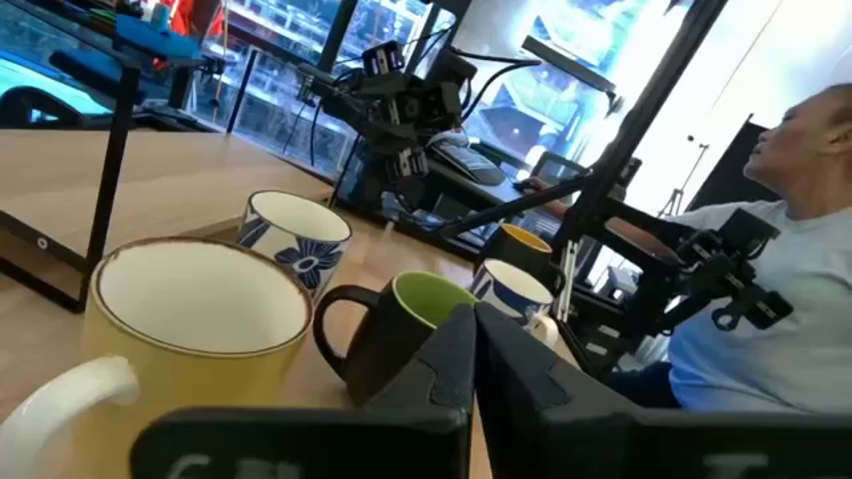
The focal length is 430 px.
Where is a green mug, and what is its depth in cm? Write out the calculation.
Pixel: (433, 298)
Opposite edges: (329, 363), (427, 273)
Size in pixels = √((427 − 329)² + (363 − 273)²) = 133 px
Actual size ≈ 10.8 cm
Distance from the camera = focal length × actual size ÷ size in pixels = 430 × 10.8 ÷ 133 = 34.9 cm
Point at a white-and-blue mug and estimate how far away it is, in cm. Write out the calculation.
Pixel: (294, 230)
Opposite edges: (247, 200), (338, 265)
Size in pixels = √((338 − 247)² + (265 − 200)²) = 112 px
Actual size ≈ 8.6 cm
Distance from the camera = focal length × actual size ÷ size in pixels = 430 × 8.6 ÷ 112 = 33.0 cm
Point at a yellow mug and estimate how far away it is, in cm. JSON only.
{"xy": [196, 321], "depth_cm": 20.0}
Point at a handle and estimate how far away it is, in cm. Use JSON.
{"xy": [99, 381], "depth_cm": 15.3}
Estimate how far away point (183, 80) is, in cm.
198.8
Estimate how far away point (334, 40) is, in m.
1.320
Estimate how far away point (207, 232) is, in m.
0.413
